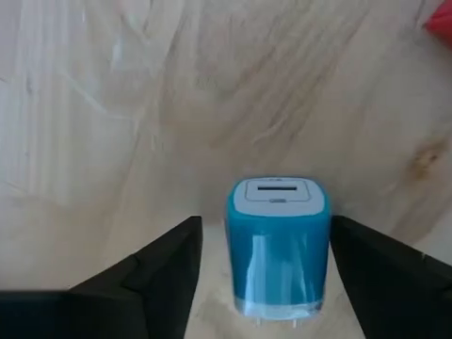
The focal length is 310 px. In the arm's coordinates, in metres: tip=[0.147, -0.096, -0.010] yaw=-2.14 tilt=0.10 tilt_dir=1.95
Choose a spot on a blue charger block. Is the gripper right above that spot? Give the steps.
Blue charger block: pixel (280, 247)
Spot straight below the gripper: (266, 225)
Offset right in the picture: about 0.002 m
Offset up in the picture: about 0.011 m, ignoring height (the point only appears below the landing spot because of the viewpoint)
Picture right, in the arm's axes = (cos(yaw), sin(yaw)) = (cos(-2.14), sin(-2.14)) = (-0.539, -0.842)
Picture up, in the arm's axes = (-sin(yaw), cos(yaw)) = (0.842, -0.539)
Move = offset right * picture right + offset up * picture up = 0.002 * (-0.539, -0.842) + 0.011 * (0.842, -0.539) = (0.008, -0.008) m
Target = tip + move = (0.147, -0.096) + (0.008, -0.008) = (0.155, -0.104) m
Length of the move = sqrt(0.008^2 + (-0.008)^2) = 0.011 m
Lined up (within 0.02 m)? 0.011 < 0.02, so yes
